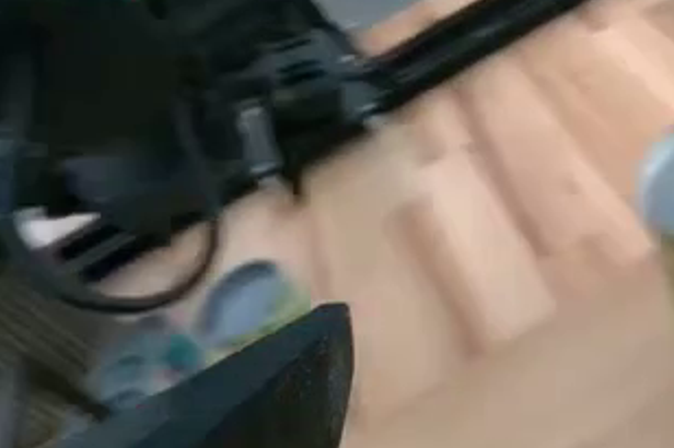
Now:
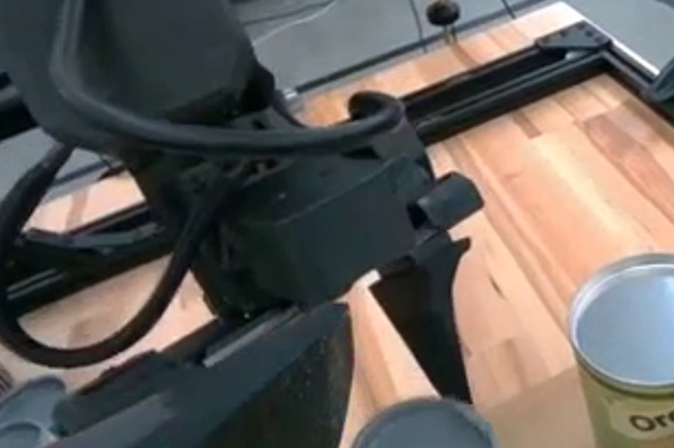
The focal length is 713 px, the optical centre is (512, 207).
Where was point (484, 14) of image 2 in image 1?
out of view
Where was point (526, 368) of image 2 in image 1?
[607, 262]
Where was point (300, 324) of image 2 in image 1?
on the gripper
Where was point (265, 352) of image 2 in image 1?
on the gripper
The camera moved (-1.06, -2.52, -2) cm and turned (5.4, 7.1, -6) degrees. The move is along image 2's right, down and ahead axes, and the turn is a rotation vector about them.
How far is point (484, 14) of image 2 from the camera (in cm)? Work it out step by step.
Match in image 1: out of view, so can't triangulate
Estimated depth ≈ 298.4 cm
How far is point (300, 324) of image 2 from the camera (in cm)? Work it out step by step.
Match in image 1: it moves with the camera, so can't triangulate
Estimated depth ≈ 9.6 cm
